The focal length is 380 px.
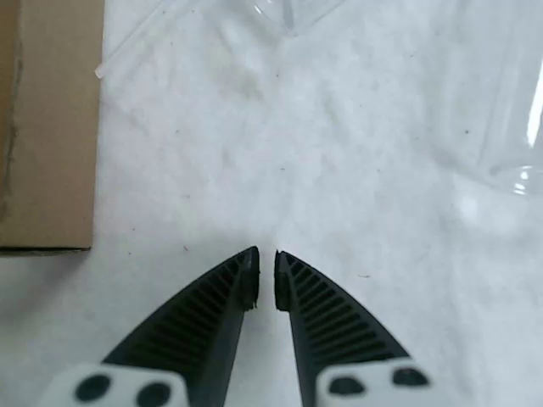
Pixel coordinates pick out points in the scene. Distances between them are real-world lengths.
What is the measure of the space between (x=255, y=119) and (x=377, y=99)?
1.89 inches

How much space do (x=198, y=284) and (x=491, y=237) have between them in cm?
10.9

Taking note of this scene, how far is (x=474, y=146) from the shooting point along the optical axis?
0.15m

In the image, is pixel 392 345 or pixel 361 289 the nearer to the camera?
pixel 392 345

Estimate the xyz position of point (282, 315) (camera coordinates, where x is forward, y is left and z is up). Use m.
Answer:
(0.142, -0.001, -0.042)

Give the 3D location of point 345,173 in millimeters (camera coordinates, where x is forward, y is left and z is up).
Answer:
(146, -26, 12)

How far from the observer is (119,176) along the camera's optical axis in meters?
0.14

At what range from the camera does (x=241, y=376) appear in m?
0.14

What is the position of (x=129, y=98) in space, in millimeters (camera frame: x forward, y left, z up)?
(148, 57, 40)

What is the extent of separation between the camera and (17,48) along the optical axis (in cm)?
9.9

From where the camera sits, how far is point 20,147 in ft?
0.34

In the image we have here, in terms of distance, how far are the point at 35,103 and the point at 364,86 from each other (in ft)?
0.37

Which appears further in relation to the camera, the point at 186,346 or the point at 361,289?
the point at 361,289

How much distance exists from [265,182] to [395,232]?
0.05 meters

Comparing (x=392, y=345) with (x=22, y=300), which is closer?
(x=392, y=345)

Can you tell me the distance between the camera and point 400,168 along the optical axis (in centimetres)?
14.6

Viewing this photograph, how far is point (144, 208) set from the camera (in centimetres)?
14.3

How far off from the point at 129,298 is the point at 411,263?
10.5cm

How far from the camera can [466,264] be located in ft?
0.47

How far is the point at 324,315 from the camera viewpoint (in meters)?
0.10
